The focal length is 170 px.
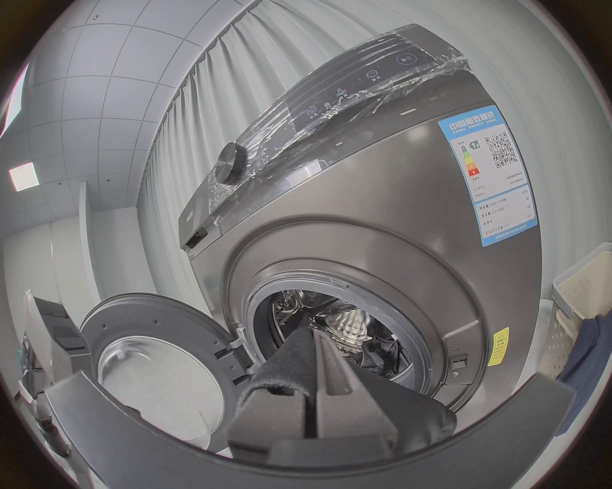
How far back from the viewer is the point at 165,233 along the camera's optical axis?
5.786 feet

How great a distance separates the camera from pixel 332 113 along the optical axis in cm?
12.4

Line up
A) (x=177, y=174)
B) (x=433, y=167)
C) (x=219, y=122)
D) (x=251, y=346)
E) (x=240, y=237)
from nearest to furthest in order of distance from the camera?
(x=433, y=167), (x=240, y=237), (x=251, y=346), (x=219, y=122), (x=177, y=174)

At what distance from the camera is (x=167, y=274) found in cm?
202.1

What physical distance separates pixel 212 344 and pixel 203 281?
14.6 centimetres

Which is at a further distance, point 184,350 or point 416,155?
point 184,350

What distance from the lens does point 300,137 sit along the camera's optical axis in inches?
5.68

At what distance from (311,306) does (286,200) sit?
19.50 inches

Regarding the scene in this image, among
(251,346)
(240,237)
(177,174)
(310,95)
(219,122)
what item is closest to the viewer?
(310,95)

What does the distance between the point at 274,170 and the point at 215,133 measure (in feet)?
3.901

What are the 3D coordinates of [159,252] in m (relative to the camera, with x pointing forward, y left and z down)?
(2.073, 2.310, 0.139)

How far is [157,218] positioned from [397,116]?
9.460 ft

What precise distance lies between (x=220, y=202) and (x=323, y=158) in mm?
168

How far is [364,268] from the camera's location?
0.164 metres

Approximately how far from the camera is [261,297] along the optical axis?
247 millimetres

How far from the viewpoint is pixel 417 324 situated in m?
0.143

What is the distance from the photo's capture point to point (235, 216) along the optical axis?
227 mm

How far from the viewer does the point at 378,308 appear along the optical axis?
0.515 feet

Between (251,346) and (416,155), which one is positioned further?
(251,346)

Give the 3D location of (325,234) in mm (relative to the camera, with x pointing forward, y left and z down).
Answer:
(176, -20, -11)

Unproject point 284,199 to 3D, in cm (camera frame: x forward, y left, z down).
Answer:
(17.9, 2.5, -5.0)

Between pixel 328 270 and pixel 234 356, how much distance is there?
11.44 inches

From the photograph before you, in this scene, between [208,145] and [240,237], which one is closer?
[240,237]
